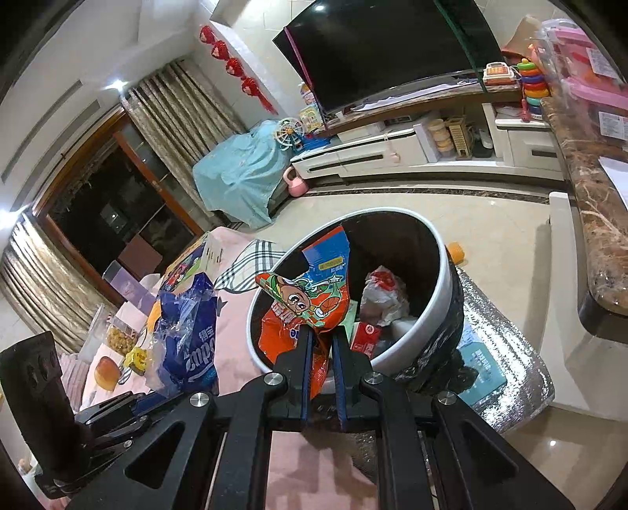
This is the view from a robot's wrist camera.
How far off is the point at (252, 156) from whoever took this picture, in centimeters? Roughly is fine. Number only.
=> 183
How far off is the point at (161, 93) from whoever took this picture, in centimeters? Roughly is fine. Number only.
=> 172
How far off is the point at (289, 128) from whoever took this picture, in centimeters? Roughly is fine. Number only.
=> 168
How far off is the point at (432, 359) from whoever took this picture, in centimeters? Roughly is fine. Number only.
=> 13
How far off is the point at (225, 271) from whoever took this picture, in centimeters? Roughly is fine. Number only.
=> 43
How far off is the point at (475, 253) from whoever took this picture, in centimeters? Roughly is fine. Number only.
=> 72
